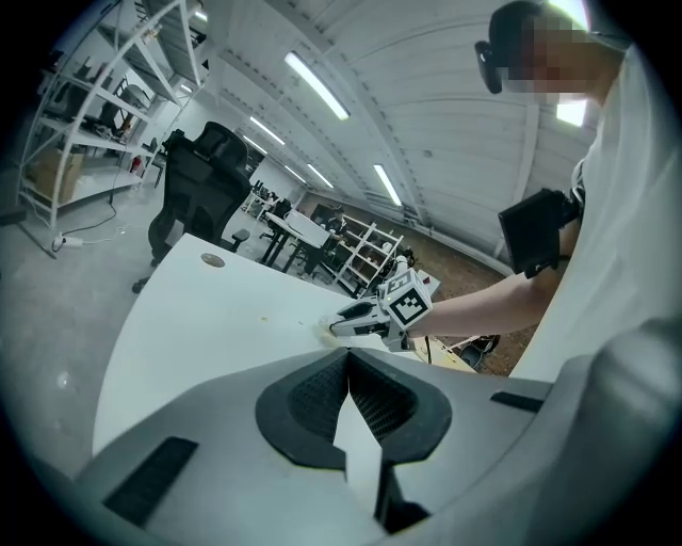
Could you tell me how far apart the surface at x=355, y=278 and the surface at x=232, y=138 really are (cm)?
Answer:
It comes to 389.2 cm.
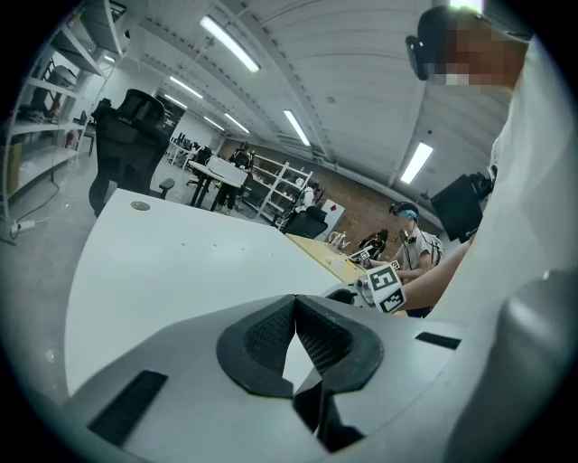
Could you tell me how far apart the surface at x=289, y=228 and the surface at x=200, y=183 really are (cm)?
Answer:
It comes to 184.5 cm.
